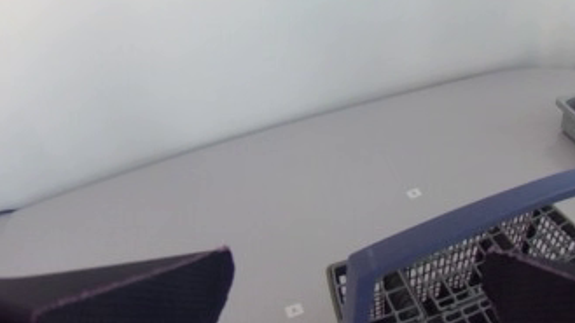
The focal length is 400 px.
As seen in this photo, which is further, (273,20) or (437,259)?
(273,20)

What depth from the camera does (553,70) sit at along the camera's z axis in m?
0.761

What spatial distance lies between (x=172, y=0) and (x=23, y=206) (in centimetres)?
50.2

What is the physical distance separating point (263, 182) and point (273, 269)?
6.65 inches

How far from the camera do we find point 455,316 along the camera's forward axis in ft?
0.817

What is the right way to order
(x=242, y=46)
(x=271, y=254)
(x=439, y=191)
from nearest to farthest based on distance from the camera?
(x=271, y=254), (x=439, y=191), (x=242, y=46)

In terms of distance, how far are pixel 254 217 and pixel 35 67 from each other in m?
0.448

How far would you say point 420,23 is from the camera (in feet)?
2.297

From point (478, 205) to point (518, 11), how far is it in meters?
0.759

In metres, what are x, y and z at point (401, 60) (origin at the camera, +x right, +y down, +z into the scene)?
(0.218, -0.200, 0.734)

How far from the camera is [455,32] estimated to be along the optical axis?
728 mm

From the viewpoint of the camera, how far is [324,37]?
2.207ft

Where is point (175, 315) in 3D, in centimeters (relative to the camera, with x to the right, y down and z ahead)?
(-2.5, 3.2, 7.8)

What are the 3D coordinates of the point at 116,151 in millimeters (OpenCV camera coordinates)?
(-318, -19, 684)

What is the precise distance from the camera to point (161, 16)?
0.582 meters

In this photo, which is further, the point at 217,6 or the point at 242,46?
the point at 242,46

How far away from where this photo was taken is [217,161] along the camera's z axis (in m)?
0.666

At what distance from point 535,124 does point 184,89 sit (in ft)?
2.046

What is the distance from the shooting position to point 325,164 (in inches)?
24.01

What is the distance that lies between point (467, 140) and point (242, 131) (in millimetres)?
402

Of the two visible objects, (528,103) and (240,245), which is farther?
(528,103)

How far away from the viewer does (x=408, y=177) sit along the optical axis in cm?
55.5

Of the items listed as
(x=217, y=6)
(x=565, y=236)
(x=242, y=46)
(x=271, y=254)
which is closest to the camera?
(x=565, y=236)
